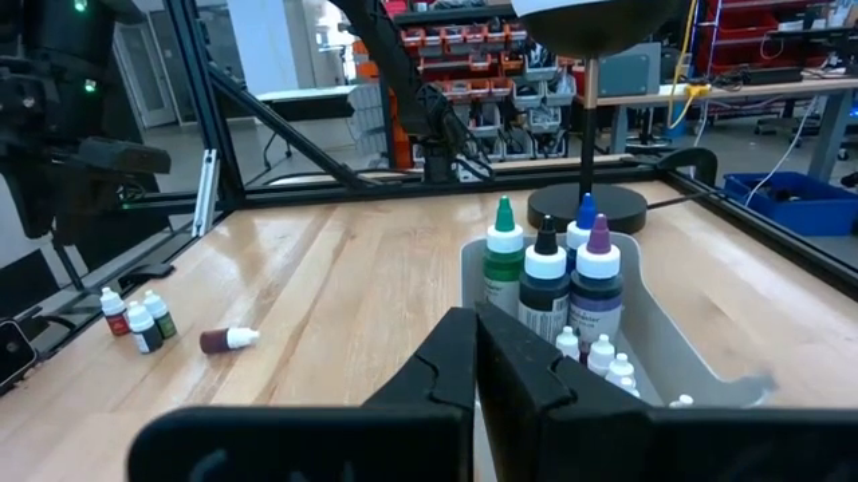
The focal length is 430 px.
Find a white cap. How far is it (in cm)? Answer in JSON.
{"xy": [599, 356], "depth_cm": 28.1}
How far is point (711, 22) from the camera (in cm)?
343.5
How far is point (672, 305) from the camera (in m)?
0.389
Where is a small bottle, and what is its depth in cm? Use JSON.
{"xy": [114, 309], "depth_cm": 41.0}
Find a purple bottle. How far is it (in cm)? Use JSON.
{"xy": [597, 279], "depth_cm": 28.4}
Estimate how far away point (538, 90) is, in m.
2.021
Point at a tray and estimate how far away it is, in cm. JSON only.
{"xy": [675, 374], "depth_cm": 26.9}
